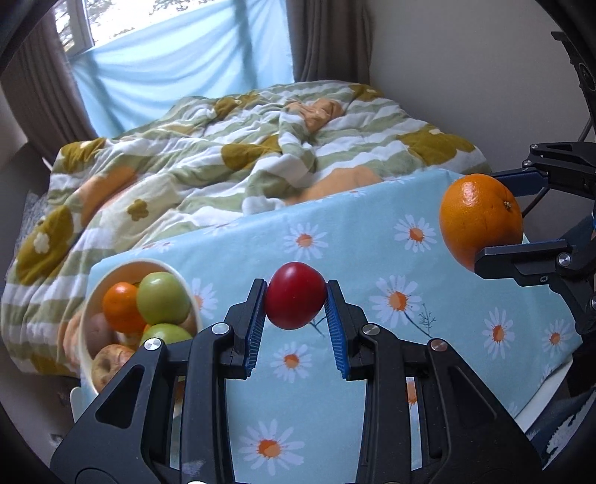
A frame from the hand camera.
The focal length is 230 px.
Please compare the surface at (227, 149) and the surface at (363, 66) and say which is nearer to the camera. surface at (227, 149)
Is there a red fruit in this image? Yes.
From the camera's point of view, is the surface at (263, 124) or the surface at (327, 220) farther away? surface at (263, 124)
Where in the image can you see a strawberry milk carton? Not in frame.
